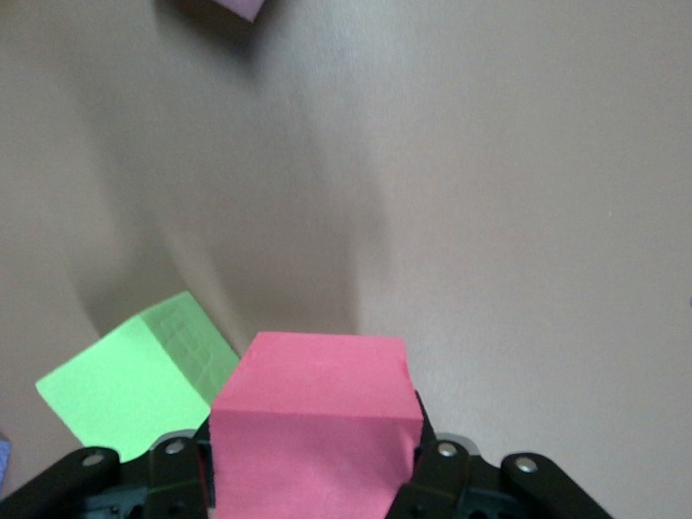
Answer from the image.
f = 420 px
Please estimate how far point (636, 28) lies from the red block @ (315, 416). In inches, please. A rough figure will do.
10

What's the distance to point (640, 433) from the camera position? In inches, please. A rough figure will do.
10

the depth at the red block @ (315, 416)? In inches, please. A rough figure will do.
4

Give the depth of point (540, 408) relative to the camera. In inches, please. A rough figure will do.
10

